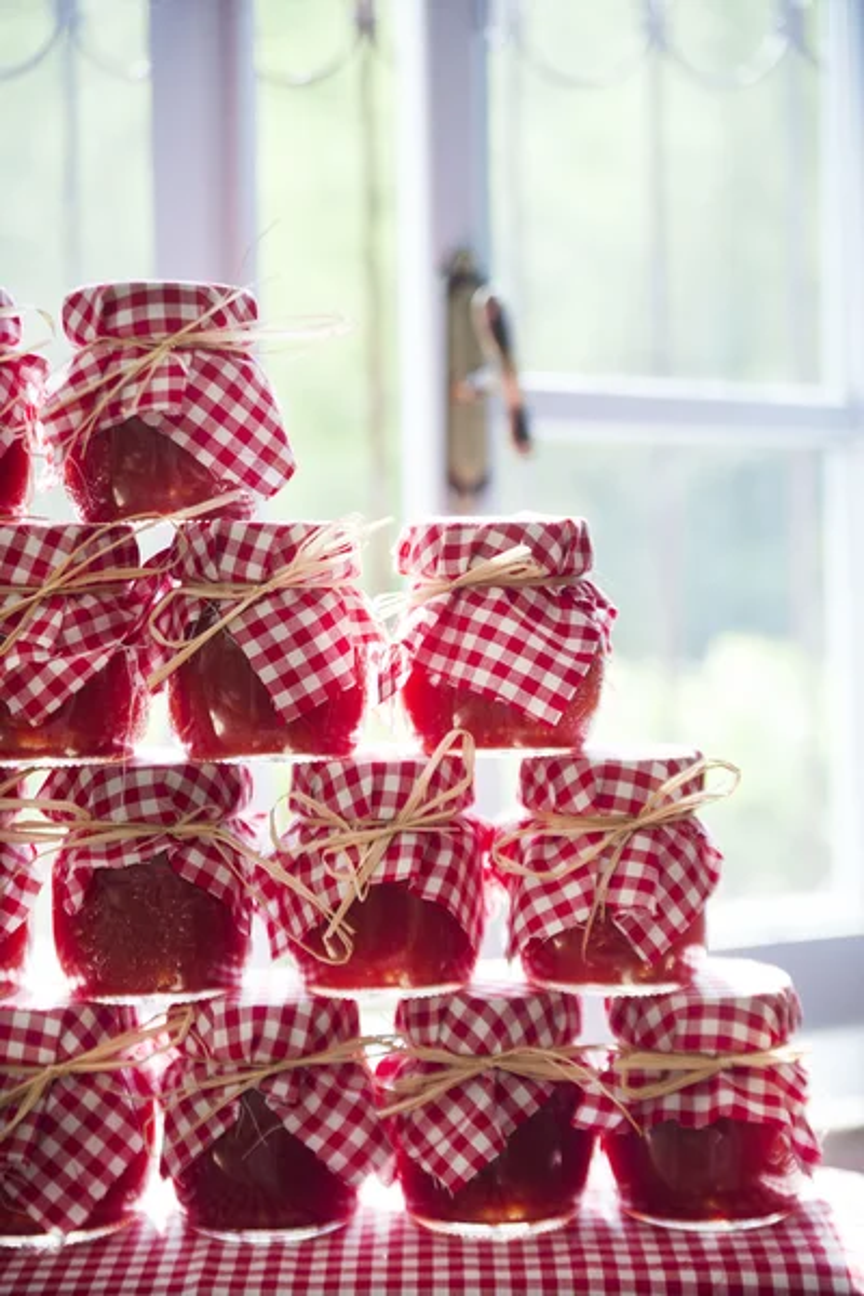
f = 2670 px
[request] Work out how far the raffia bow at (180, 344) is from the camera's viewpoint.
1. 939 mm
2. 1467 mm
3. 3574 mm
4. 2290 mm
[reply] 1
[request] The spot at pixel (631, 649) or the red gingham fabric cover at (180, 381), farther from camera?
1. the red gingham fabric cover at (180, 381)
2. the spot at pixel (631, 649)
[reply] 2
[request] So which is further, the spot at pixel (860, 679) or the spot at pixel (405, 1053)?
1. the spot at pixel (860, 679)
2. the spot at pixel (405, 1053)
[reply] 1
[request] Camera-to-small glass jar at (716, 1113) range?
1. 924 mm
2. 459 mm
[reply] 1
[request] what is distance of the spot at pixel (63, 1033) to the camera
1. 926 mm
2. 1408 mm
[reply] 1
[request] What is the true 3D distance from the spot at pixel (860, 679) to the raffia bow at (180, 344)?
1. 249 mm
2. 501 mm
3. 123 mm
[reply] 2
